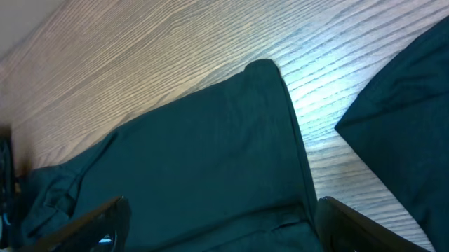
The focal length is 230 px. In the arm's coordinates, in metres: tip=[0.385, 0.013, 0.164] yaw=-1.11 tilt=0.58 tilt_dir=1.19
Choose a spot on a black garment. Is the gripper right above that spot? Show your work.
Black garment: at (391, 126)
Spot straight below the gripper: (285, 155)
Offset right in the image: about 0.096 m
Offset up in the image: about 0.034 m
Image right, in the arm's axes = (cos(yaw), sin(yaw)) = (cos(-1.11), sin(-1.11)) = (0.445, -0.896)
Image up, in the arm's axes = (-sin(yaw), cos(yaw)) = (0.896, 0.445)
Move = offset right * image right + offset up * image up = 0.096 * (0.445, -0.896) + 0.034 * (0.896, 0.445) = (0.073, -0.071) m
New position = tip + move = (0.385, 0.013) + (0.073, -0.071) = (0.458, -0.058) m
Distance to move = sqrt(0.073^2 + (-0.071)^2) = 0.102 m
Lined up (within 0.02 m)? 0.102 >= 0.02, so no
